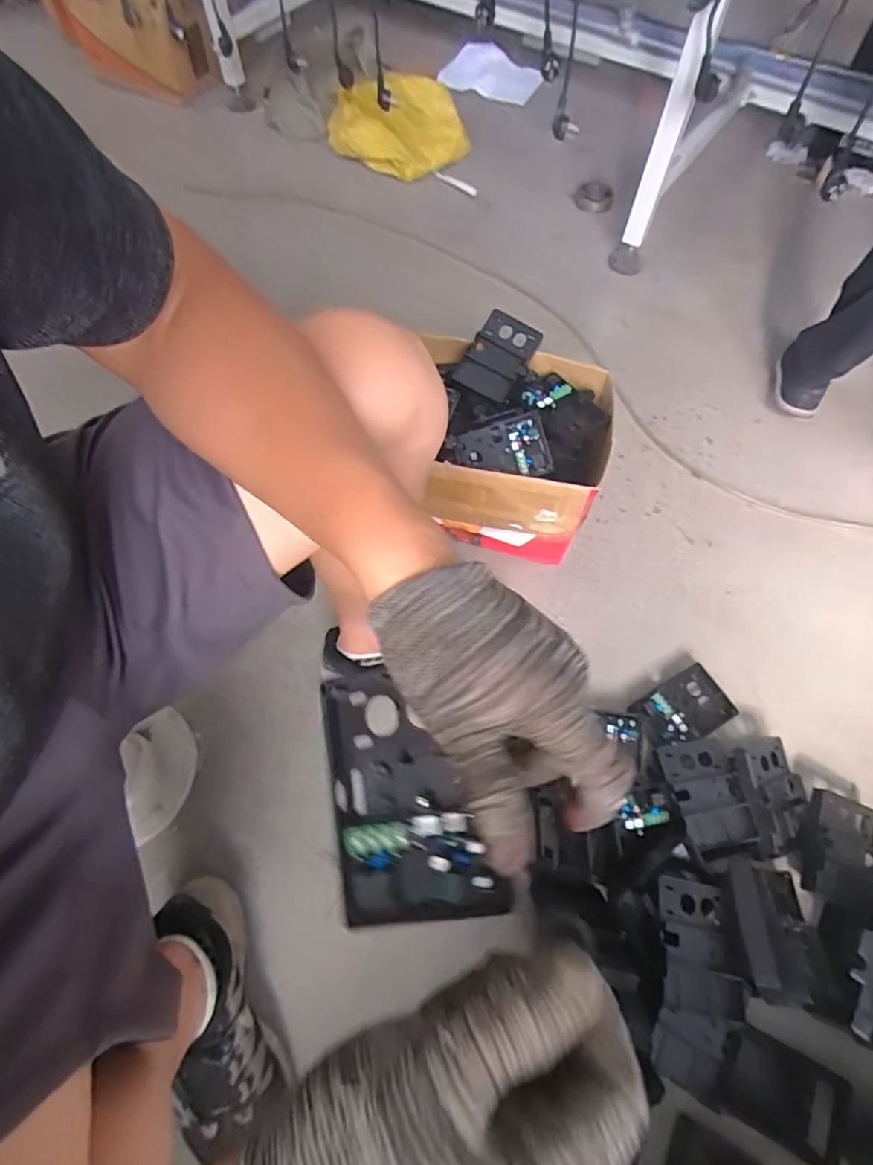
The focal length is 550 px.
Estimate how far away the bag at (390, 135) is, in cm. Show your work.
Edges: (326, 136), (468, 136)
True span ≈ 34.8 cm
Apparent span = 468 - 326 = 142 px
Distance = focal length · true span / apparent span = 550 · 34.8 / 142 = 134.8 cm
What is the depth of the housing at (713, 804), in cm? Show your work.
Edges: (687, 743), (726, 853)
True span ≈ 14.8 cm
Apparent span = √((726 - 687)² + (853 - 743)²) = 117 px
Distance = focal length · true span / apparent span = 550 · 14.8 / 117 = 69.6 cm
